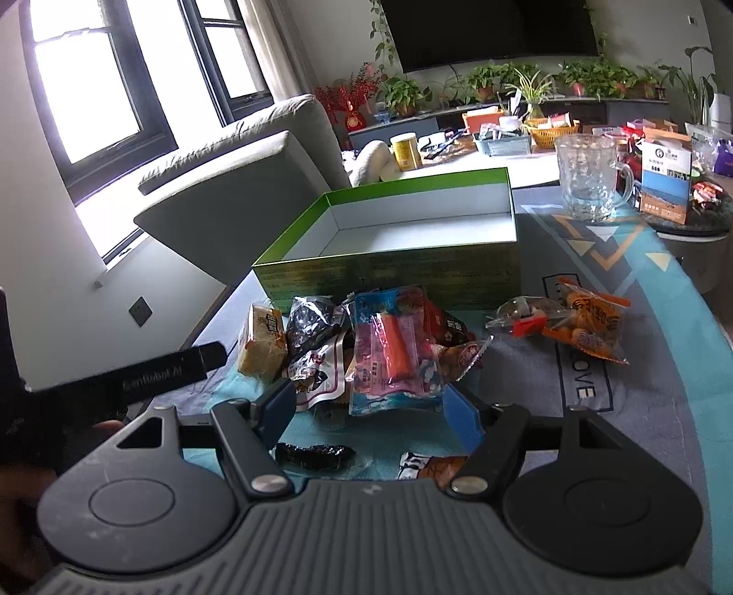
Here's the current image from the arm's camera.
Prompt: The surface at (532,441) or the dark snack at (316,455): which one is nearer the camera?
a) the dark snack at (316,455)
b) the surface at (532,441)
Response: b

Prompt: What distance is the yellow cracker pack at (263,341) from the camera at?
a) 11.3 in
b) 19.5 in
Response: a

Prompt: closer one? the pink-and-blue sausage pack at (396,357) / the dark packet at (314,320)
a) the dark packet
b) the pink-and-blue sausage pack
Response: b

Prompt: What distance is the surface at (469,328) from the camera at?
a) 11.4 in
b) 7.6 in
Response: a

Prompt: Quick one: the open green box at (394,270) nearer the lens than the orange packet at (582,327)?
a) Yes
b) No
Response: b

Prompt: Tell me how far into the scene the surface at (375,54) sits, measured from the camera.
a) 124.5 in
b) 82.8 in
c) 187.1 in
d) 55.1 in
Response: b

Prompt: So is the surface at (444,96) further from the camera than 40 in, would you say?
a) No
b) Yes
Response: b

